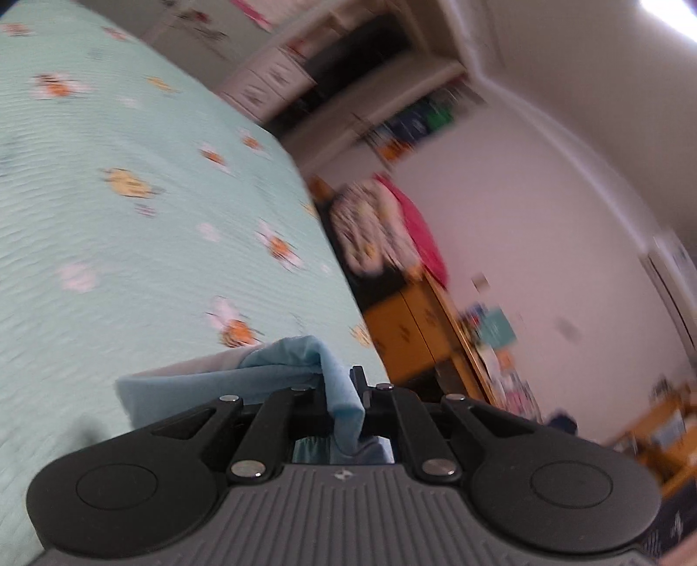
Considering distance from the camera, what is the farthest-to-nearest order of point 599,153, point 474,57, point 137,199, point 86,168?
point 474,57, point 599,153, point 137,199, point 86,168

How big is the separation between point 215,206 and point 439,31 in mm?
2874

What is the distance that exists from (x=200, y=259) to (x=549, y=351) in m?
1.833

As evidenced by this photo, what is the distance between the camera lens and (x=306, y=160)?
2798mm

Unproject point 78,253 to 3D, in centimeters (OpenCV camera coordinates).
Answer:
(-30.4, -4.9, 27.8)

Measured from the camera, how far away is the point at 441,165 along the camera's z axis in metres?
2.241

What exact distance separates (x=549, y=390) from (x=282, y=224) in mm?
1680

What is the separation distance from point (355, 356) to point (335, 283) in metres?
0.216

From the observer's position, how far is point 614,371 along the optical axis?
1.347m

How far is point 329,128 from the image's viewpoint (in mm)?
2789

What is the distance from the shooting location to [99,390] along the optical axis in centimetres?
23.5

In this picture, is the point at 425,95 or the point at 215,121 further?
the point at 425,95

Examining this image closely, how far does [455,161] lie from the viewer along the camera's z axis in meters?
2.190

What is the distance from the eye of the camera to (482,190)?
2.023 metres

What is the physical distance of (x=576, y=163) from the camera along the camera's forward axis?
1.682m

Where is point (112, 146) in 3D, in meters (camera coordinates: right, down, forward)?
(-0.376, -0.243, 0.386)

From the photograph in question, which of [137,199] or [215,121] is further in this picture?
[215,121]

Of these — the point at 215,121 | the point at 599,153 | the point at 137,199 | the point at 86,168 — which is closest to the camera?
the point at 86,168

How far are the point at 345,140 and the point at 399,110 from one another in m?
0.574

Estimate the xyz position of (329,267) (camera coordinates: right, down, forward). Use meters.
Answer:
(-0.040, -0.076, 0.878)

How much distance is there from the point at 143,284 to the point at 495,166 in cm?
231.0

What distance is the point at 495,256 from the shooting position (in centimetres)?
188.1

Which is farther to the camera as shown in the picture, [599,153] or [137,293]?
[599,153]
